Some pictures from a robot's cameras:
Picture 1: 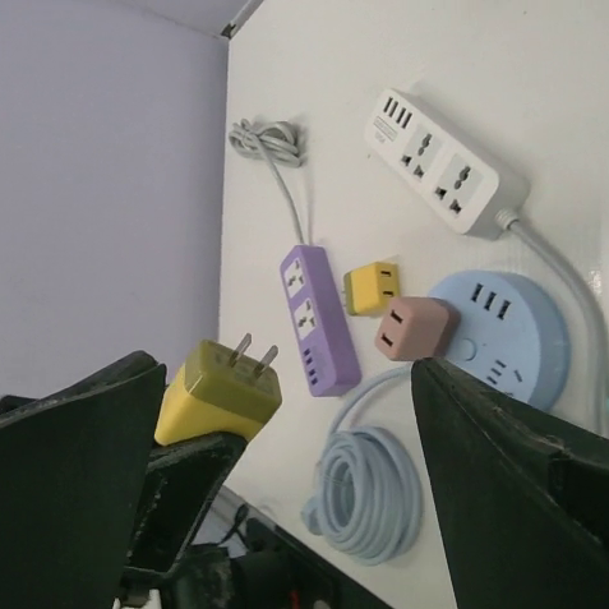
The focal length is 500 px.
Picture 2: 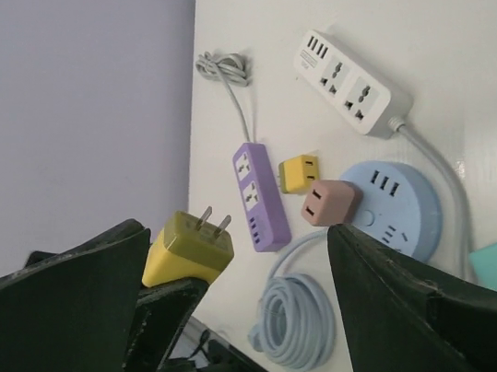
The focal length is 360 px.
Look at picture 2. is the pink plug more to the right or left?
right

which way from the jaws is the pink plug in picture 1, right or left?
right

